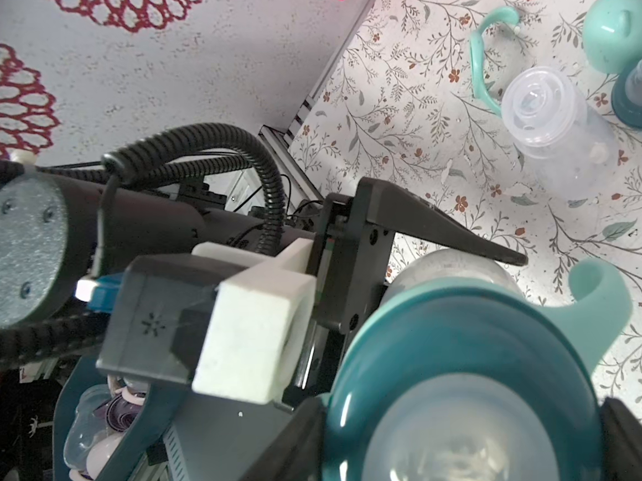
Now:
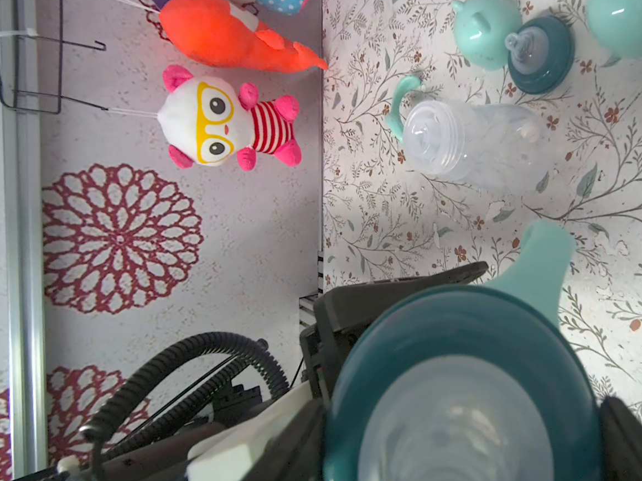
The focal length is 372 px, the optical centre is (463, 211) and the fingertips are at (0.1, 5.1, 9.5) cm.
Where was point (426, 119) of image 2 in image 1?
[548, 87]
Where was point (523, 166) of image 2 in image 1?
[570, 176]
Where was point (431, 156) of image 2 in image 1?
[530, 125]
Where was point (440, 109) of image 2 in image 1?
[566, 89]
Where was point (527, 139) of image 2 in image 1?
[592, 157]
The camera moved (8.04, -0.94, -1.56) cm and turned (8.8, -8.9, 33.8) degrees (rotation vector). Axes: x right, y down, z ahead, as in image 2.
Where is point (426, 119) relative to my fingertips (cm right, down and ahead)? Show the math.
Same point in image 1: (548, 87)
Lens distortion: small
Corrected for the turn = (548, 87) rotated by (-8.8, 8.9, -33.8) degrees = (535, 100)
Disparity in x = 535 - 426 = 109 px
Pixels from centre = 535 - 463 = 72 px
Depth = (focal length * move right - pixels from centre * move ahead) / disparity = (372 * 8.04 - 72 * (-1.56)) / 109 = (2990.88 - (-112.32)) / 109 = 3103.2 / 109 = 28.5 cm
Right of the camera ≈ -2.8 cm
Down from the camera ≈ -6.6 cm
From the fingertips = (right, down, depth) - fingertips = (-2.8, -6.6, 28.5) - (0.1, 5.1, 9.5) = (-2.9, -11.7, 19.0) cm
Between the fingers? no
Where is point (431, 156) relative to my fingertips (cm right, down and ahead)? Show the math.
Same point in image 1: (530, 125)
Lens distortion: small
Corrected for the turn = (530, 125) rotated by (-8.8, 8.9, -33.8) degrees = (542, 140)
Disparity in x = 542 - 431 = 111 px
Pixels from centre = 542 - 463 = 79 px
Depth = (focal length * move right - pixels from centre * move ahead) / disparity = (372 * 8.04 - 79 * (-1.56)) / 111 = (2990.88 - (-123.24)) / 111 = 3114.12 / 111 = 28.1 cm
Right of the camera ≈ -2.4 cm
Down from the camera ≈ -3.8 cm
From the fingertips = (right, down, depth) - fingertips = (-2.4, -3.8, 28.1) - (0.1, 5.1, 9.5) = (-2.5, -8.9, 18.6) cm
Between the fingers? no
